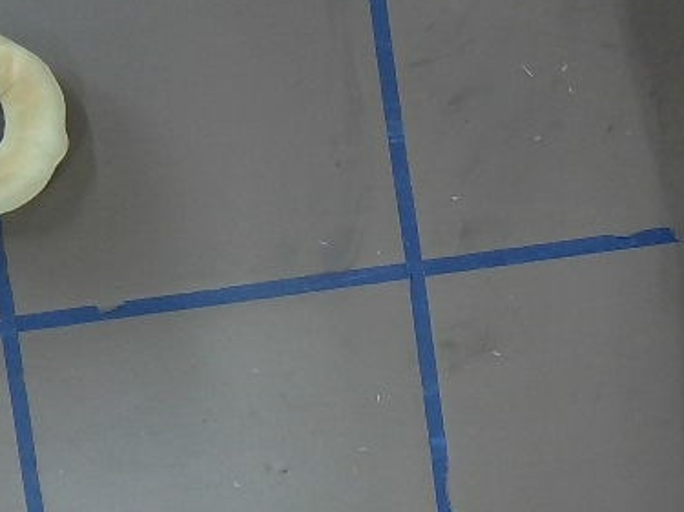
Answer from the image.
From the camera, how far is the surface at (146, 115)? Report lengths in mm.

508

Guess how far the surface at (230, 208) is from the lens. Report lengths in mm.

504

How far does the camera sit from the surface at (283, 450)? Report lengths in mm.

503

What distance is there between the surface at (81, 155) and the surface at (283, 450)? Report lengths in mm.

212

Estimate the real-world distance between the surface at (529, 485) and the surface at (595, 246). Report lengths in mm.

146

Tell me the distance between the camera and the surface at (595, 246). Report lengths in mm.

488

